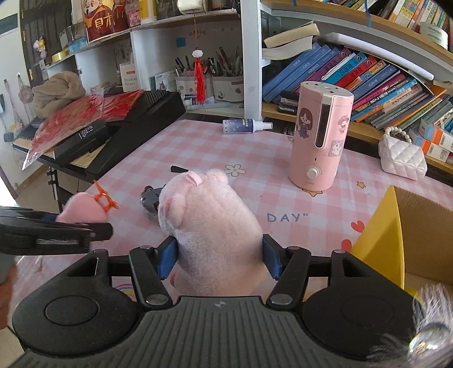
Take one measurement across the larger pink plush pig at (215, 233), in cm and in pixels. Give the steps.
Real size ≈ 5.1 cm
Edges: (176, 238), (261, 228)
Apparent size = √((261 - 176)² + (238 - 228)²) = 86 px
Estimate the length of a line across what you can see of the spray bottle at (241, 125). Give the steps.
Real size ≈ 12.1 cm
Edges: (222, 126), (273, 125)
Apparent size = √((273 - 222)² + (126 - 125)²) = 51 px
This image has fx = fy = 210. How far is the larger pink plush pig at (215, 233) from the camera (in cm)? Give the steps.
Distance = focal length · real size / apparent size = 210 · 5.1 / 86 = 12.5 cm
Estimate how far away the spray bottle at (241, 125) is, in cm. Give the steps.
Distance = focal length · real size / apparent size = 210 · 12.1 / 51 = 49.8 cm
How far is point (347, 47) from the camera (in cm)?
36.1
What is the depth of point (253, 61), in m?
0.411
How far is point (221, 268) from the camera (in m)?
0.112
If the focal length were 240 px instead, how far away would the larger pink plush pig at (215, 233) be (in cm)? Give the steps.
Distance = focal length · real size / apparent size = 240 · 5.1 / 86 = 14.2 cm
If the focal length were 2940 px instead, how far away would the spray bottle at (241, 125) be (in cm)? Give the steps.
Distance = focal length · real size / apparent size = 2940 · 12.1 / 51 = 697.5 cm
